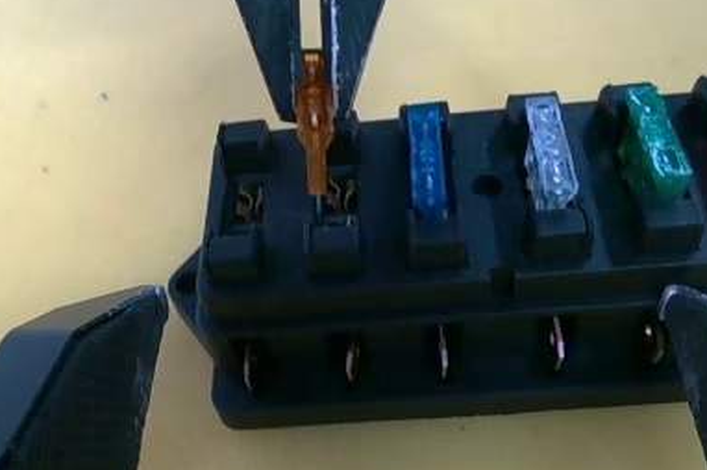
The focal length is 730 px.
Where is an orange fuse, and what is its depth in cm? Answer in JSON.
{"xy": [315, 117], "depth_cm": 11.1}
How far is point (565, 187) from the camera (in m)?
0.11
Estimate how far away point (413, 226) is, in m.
0.10
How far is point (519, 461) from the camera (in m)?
0.12
